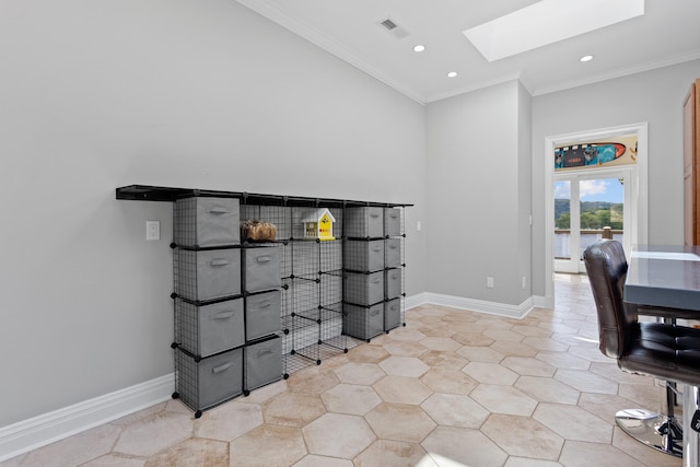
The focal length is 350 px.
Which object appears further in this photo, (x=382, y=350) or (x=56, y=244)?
(x=382, y=350)

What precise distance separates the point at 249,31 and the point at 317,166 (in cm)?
113

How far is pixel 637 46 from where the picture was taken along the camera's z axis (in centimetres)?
326

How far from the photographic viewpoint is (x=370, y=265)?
9.98ft

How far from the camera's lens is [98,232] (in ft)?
6.11

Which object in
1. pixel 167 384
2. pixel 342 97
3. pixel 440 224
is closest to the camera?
pixel 167 384

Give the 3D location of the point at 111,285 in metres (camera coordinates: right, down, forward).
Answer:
(-1.31, 0.29, 1.91)

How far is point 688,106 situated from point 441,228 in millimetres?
2542

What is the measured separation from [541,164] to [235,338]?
13.1ft

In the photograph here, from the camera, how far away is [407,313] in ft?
13.2

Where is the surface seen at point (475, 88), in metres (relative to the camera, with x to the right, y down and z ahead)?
(1.47, -1.70, 4.09)

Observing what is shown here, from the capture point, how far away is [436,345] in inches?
119

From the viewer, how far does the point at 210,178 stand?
2332mm

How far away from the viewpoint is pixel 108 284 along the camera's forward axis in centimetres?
190

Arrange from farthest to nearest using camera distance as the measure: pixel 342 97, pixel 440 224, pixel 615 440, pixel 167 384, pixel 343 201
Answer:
pixel 440 224, pixel 342 97, pixel 343 201, pixel 167 384, pixel 615 440

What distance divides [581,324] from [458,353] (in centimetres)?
171

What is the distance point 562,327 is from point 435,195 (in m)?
2.02

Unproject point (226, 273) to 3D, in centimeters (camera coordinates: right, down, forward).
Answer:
(-71, 23, 201)

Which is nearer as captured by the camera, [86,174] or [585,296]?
[86,174]

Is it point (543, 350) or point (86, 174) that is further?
point (543, 350)

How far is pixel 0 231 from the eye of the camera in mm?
1575

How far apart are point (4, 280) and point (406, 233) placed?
3432mm

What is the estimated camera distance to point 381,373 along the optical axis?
2461 millimetres
